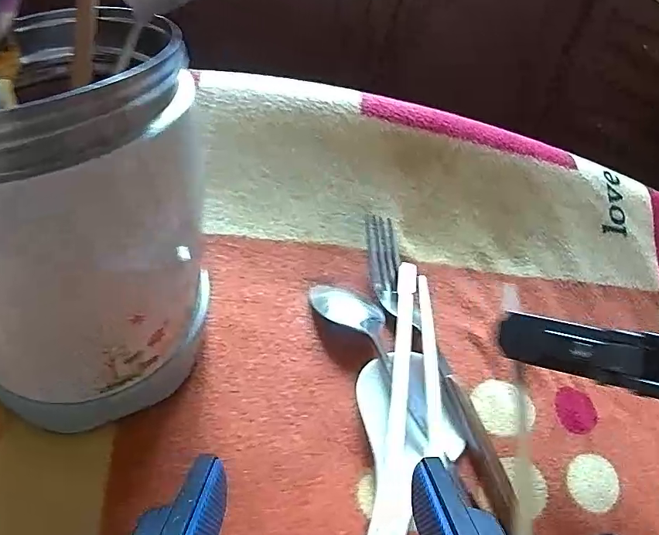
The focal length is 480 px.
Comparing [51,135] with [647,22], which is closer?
[51,135]

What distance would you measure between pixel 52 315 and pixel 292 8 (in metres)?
0.865

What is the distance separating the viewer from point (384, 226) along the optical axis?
26.5 cm

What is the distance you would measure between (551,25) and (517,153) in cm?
73.7

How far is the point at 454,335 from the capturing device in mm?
236

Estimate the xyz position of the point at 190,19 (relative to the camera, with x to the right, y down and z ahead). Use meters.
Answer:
(-0.259, -0.495, 0.816)

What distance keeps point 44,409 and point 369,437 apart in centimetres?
12.8

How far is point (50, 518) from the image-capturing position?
0.428 feet

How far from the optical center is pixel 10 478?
0.444 feet

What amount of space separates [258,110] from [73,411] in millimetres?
186

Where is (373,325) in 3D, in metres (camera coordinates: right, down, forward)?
(0.020, 0.027, 0.222)

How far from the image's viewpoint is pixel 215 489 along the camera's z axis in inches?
3.92

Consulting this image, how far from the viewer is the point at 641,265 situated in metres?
0.302

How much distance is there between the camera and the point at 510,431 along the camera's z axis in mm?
204

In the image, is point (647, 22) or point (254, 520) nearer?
point (254, 520)

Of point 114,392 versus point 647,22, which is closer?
point 114,392

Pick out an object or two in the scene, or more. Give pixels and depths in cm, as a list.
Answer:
- white utensil jar [66, 253]: 10.8 cm

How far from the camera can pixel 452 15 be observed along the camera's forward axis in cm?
81.4
